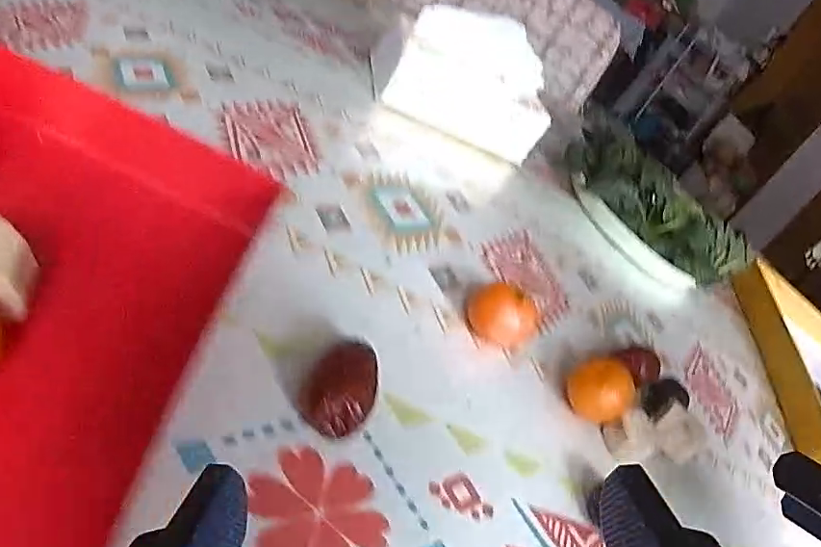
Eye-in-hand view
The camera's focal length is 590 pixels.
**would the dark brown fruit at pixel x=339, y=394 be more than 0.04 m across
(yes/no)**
no

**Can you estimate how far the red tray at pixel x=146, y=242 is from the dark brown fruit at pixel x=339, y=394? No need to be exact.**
0.11 m

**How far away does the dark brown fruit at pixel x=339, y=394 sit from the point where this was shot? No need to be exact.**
0.21 m

